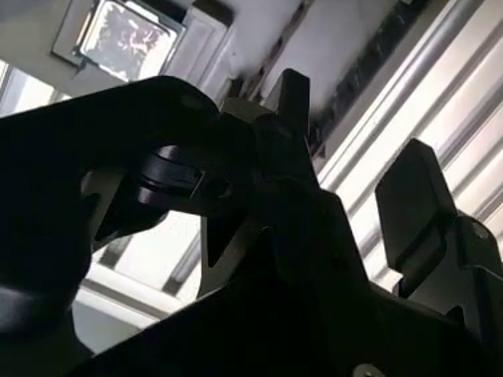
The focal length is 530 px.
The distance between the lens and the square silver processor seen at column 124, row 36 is twenty-two centimetres.
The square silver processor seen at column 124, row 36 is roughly three centimetres across.
